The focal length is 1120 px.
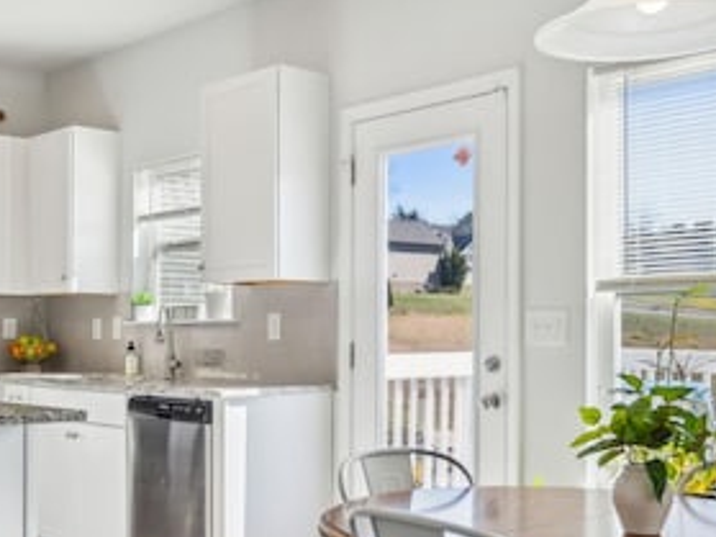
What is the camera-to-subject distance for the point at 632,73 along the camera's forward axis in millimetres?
3789

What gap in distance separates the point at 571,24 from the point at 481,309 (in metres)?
1.82

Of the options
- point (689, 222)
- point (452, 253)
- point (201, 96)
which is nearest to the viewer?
point (689, 222)

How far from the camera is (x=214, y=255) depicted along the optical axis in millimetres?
4937

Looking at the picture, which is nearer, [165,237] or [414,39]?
[414,39]

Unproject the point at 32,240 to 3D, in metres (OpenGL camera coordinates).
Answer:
(-1.85, 0.16, -6.22)

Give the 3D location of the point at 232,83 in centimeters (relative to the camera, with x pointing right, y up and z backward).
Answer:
(-55, 80, -486)

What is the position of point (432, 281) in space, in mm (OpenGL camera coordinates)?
(283, -53, -4379)

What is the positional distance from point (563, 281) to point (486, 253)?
14.1 inches

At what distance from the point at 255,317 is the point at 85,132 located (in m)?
1.56

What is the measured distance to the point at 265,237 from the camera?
4675 mm

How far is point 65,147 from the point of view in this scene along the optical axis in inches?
234

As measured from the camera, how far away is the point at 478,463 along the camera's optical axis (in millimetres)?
4124

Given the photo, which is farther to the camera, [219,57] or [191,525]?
[219,57]

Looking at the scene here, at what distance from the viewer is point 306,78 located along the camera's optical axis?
15.6 ft

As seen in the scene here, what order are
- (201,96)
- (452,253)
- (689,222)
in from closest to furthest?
(689,222), (452,253), (201,96)

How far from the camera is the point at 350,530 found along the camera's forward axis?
2.22 m

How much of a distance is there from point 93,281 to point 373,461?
3451mm

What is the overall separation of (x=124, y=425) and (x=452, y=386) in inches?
58.4

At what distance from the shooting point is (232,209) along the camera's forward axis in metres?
4.84

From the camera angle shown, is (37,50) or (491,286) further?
(37,50)

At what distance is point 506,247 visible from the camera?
409 cm

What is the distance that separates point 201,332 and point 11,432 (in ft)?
7.87
